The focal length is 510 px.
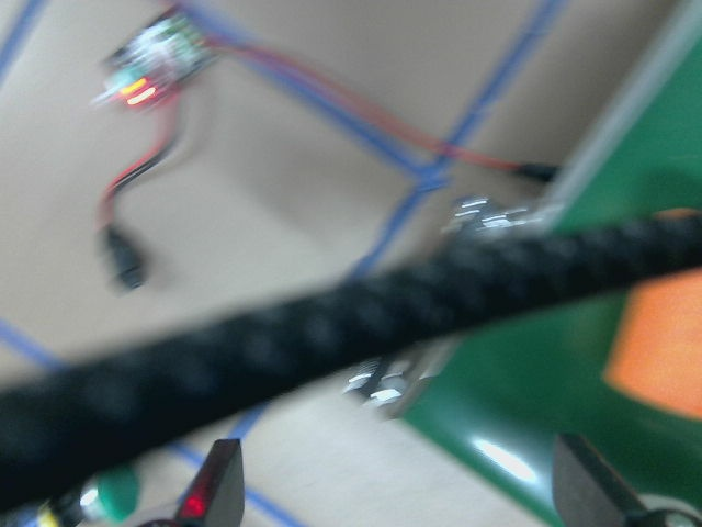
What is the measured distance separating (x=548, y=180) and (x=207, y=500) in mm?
264

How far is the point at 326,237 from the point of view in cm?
31.6

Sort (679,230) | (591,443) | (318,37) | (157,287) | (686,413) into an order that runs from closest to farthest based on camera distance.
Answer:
(679,230), (686,413), (591,443), (318,37), (157,287)

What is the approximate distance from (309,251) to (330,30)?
130 millimetres

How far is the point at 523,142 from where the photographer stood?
0.302 metres

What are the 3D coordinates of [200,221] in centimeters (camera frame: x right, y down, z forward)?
(-9.6, -2.8, 31.7)

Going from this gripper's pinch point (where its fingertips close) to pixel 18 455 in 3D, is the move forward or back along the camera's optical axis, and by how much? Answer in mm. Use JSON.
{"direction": "back", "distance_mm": 21}

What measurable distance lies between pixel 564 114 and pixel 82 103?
0.944ft

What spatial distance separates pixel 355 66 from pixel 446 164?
0.257 ft

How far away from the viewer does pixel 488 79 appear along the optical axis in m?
0.297

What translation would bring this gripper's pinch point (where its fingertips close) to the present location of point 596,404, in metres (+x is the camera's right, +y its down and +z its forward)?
(0.114, 0.015, 0.105)

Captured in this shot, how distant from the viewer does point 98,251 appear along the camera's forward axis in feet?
1.059

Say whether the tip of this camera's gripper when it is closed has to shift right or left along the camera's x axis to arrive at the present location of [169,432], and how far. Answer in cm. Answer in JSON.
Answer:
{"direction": "left", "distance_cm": 6.9}

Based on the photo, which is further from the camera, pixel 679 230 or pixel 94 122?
pixel 94 122

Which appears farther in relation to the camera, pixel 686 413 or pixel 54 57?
pixel 54 57

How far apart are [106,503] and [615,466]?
315 millimetres

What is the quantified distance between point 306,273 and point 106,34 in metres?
0.184

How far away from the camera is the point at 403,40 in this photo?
0.295 m

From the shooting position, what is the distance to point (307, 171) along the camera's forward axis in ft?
1.015

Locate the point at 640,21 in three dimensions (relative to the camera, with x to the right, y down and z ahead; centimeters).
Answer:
(16.3, -13.9, 28.9)

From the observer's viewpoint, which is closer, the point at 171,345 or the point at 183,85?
the point at 171,345

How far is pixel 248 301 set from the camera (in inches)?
12.77

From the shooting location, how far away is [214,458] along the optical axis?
133 mm

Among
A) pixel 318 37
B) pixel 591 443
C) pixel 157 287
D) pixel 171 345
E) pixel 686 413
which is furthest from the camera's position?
pixel 157 287

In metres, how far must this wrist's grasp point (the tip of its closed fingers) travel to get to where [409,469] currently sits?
0.198

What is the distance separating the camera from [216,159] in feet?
1.016

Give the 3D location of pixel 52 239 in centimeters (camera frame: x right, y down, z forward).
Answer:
(-19.2, -1.6, 32.2)
